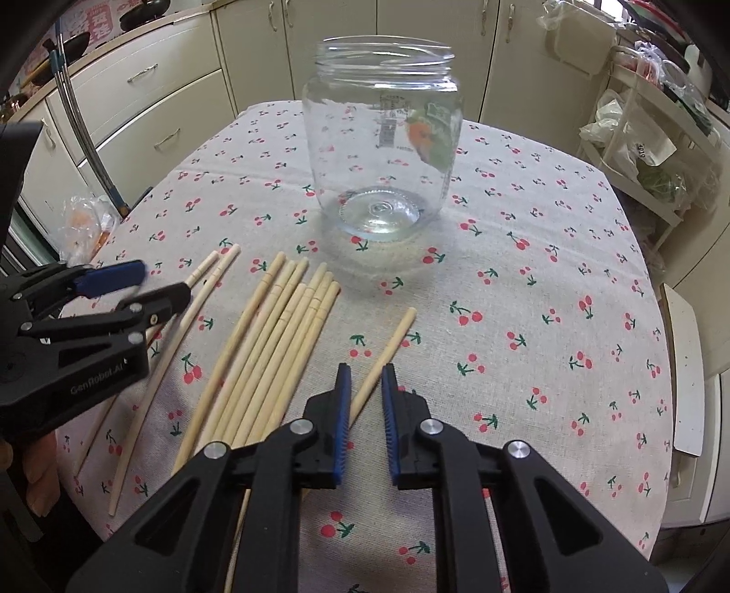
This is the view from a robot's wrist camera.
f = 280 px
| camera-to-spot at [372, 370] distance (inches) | 5.2 |
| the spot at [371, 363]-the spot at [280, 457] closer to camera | spot at [280, 457] |
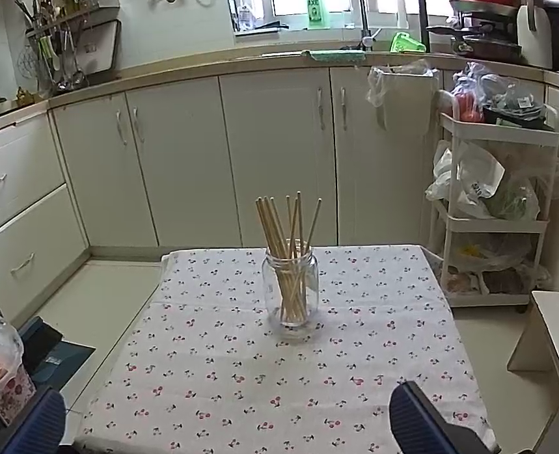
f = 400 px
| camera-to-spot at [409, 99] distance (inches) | 43.2 |
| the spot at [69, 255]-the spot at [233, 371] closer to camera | spot at [233, 371] |
